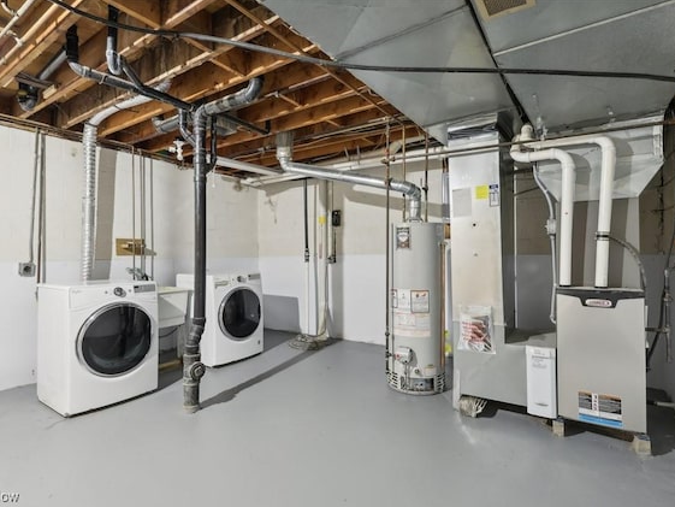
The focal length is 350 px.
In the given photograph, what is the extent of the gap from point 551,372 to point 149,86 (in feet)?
10.9

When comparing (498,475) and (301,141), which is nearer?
(498,475)

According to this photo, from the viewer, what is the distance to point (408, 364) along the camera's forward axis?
2787 mm

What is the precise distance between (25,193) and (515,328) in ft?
14.5

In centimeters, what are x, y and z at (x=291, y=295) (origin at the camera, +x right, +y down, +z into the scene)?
(-67, 61, 506)

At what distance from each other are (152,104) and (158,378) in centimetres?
240

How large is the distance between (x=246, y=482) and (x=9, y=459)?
4.55ft

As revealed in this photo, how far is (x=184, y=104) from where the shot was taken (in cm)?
260

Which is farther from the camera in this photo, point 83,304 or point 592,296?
point 83,304

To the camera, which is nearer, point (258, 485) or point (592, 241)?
point (258, 485)

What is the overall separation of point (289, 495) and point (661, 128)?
2892mm

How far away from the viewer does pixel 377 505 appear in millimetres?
1578

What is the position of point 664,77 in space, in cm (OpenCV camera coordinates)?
(155, -83, 165)

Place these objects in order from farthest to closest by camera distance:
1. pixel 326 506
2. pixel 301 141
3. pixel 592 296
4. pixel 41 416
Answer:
pixel 301 141
pixel 41 416
pixel 592 296
pixel 326 506

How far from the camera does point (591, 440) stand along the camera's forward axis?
211cm

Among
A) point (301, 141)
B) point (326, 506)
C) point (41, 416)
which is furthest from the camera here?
point (301, 141)

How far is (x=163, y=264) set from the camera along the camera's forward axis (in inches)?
161

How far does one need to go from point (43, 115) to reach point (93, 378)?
2534mm

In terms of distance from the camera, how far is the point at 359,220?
4.48 metres

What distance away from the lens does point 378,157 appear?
4.05m

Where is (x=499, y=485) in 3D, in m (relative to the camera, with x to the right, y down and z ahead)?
(0.79, 1.14, 1.70)

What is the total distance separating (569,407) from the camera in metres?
2.10

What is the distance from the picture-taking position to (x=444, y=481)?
1.74 m
